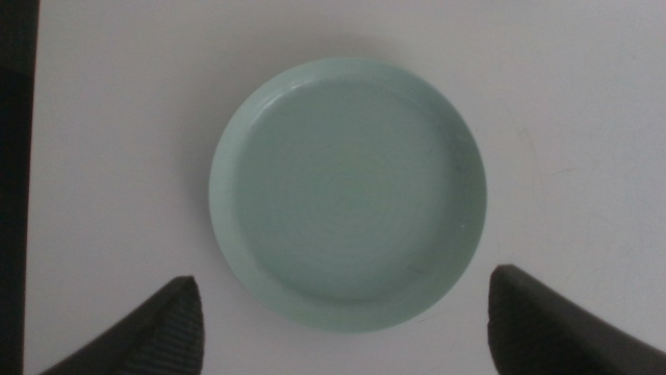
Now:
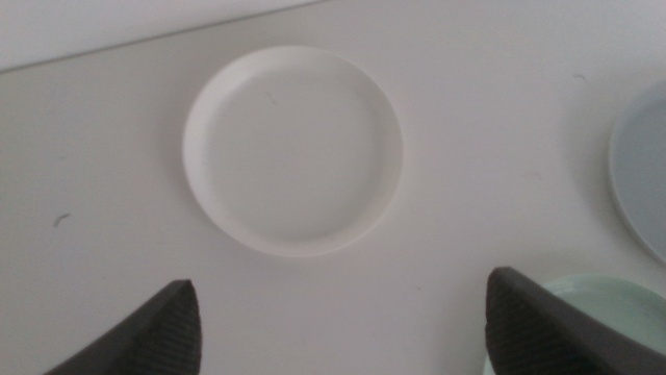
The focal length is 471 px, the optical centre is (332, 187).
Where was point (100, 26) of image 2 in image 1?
out of view
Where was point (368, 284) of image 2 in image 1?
[597, 62]
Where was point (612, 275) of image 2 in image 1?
out of view
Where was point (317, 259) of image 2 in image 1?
[552, 18]
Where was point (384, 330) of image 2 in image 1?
[598, 113]
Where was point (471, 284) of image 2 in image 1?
out of view
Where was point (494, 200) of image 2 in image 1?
out of view
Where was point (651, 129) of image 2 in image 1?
out of view
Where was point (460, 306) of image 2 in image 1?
out of view
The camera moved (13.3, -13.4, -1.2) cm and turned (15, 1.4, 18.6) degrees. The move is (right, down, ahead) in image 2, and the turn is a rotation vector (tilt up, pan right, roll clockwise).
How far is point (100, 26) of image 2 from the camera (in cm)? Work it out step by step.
Same point in image 1: out of view, so can't triangulate
Depth by eye: about 44.4 cm
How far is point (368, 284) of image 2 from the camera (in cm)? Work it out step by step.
Same point in image 1: (597, 62)
Lens distortion: small
Without the rotation = (597, 62) rotated by (-15, -1.4, -18.6) degrees = (538, 116)
Shift in x = 538 - 368 = 170 px
Pixels from centre = 538 - 332 = 206 px
Depth = (focal length * move right - pixels from centre * move ahead) / shift = (471 * 13.3 - 206 * (-1.2)) / 170 = (6264.3 - (-247.2)) / 170 = 6511.5 / 170 = 38.3 cm
